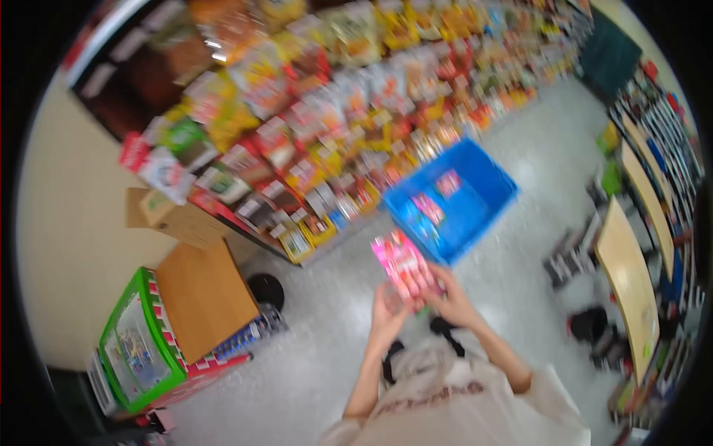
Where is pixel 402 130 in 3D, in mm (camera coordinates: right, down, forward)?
(215, -590, 1198)

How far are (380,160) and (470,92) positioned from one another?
0.845m

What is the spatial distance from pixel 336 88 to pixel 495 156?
1.508 meters

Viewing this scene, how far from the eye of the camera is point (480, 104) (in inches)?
54.65

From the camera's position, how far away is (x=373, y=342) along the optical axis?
0.428 metres

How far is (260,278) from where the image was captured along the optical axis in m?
1.472

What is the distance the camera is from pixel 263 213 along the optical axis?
101.0cm

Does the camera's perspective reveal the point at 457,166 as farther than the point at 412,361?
Yes

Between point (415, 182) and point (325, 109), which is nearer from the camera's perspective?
point (325, 109)

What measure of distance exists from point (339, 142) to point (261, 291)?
3.699 feet

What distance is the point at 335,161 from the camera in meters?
1.065

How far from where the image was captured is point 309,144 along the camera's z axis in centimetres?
86.4

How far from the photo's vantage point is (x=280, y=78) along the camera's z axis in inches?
21.07

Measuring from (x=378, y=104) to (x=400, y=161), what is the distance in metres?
0.588

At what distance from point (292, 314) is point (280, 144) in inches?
46.41

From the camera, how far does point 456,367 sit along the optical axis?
0.358 m

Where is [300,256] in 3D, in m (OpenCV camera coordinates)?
(-0.408, 0.150, 1.399)

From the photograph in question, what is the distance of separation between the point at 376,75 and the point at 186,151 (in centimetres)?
76.4

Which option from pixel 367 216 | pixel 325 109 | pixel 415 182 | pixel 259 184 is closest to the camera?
pixel 325 109

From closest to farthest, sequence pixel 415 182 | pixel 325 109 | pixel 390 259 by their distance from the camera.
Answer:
pixel 390 259 < pixel 325 109 < pixel 415 182

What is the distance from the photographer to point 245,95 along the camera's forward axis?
51.1 centimetres

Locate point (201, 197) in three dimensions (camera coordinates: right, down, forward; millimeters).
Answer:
(-548, -120, 610)

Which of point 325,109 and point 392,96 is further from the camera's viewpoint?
point 392,96
